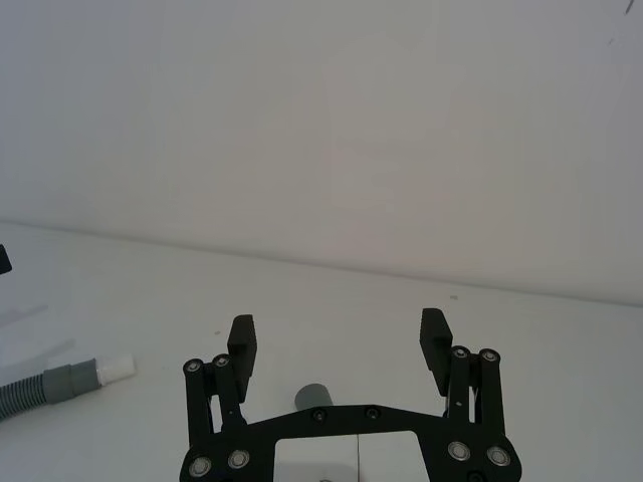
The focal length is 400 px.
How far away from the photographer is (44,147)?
0.517 m

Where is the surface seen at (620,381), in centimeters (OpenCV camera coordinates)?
(26.1, 12.3, 34.4)

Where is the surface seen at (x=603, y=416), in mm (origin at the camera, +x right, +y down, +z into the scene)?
(223, 139, 311)

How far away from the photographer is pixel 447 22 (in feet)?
1.218

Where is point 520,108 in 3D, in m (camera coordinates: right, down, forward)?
(0.201, -0.135, 0.398)

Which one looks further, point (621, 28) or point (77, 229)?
point (77, 229)

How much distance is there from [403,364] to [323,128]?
264 millimetres

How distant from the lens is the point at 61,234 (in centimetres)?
55.4

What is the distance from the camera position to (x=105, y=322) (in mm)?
406

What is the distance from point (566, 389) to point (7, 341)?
0.514 m

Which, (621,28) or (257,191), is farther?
(257,191)

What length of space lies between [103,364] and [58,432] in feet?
0.183

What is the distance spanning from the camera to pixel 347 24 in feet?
1.269

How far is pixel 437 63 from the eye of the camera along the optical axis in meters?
0.390

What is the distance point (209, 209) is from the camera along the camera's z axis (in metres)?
0.524

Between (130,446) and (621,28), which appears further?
(621,28)

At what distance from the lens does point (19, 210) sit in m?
0.577

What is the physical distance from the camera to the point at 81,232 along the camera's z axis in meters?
0.577

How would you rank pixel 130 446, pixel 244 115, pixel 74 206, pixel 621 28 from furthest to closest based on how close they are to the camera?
pixel 74 206
pixel 244 115
pixel 621 28
pixel 130 446

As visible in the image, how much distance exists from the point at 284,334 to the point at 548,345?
256mm

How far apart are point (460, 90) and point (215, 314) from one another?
1.129 feet

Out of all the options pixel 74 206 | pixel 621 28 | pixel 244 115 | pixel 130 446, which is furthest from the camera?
pixel 74 206

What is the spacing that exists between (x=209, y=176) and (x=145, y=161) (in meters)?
0.087
